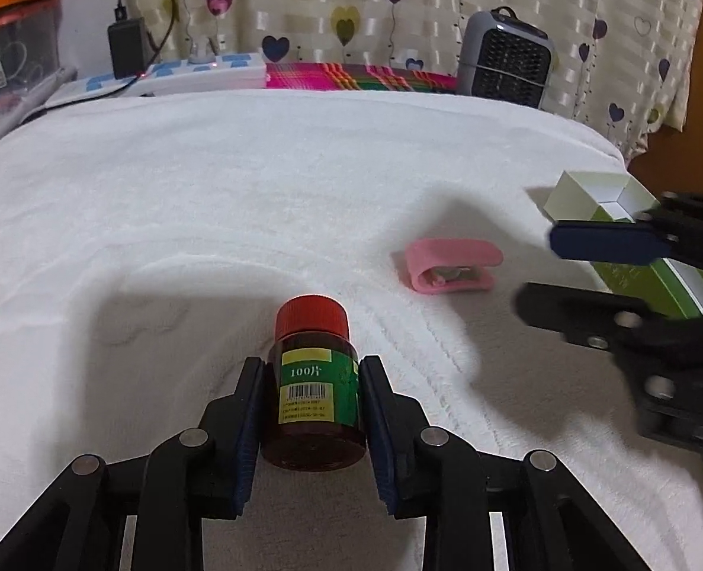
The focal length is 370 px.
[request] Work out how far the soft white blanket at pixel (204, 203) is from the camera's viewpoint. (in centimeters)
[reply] I'd say 18.3 centimeters.
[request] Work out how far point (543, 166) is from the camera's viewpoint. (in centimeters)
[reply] I'd say 29.5 centimeters.
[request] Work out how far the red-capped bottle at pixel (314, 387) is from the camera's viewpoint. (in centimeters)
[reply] I'd say 9.5 centimeters.
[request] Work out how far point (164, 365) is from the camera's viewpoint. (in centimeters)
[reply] I'd say 12.4 centimeters.
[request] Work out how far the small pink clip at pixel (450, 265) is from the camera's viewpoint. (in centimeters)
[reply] I'd say 16.4 centimeters.
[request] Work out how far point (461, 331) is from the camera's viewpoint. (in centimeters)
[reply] I'd say 16.2 centimeters.
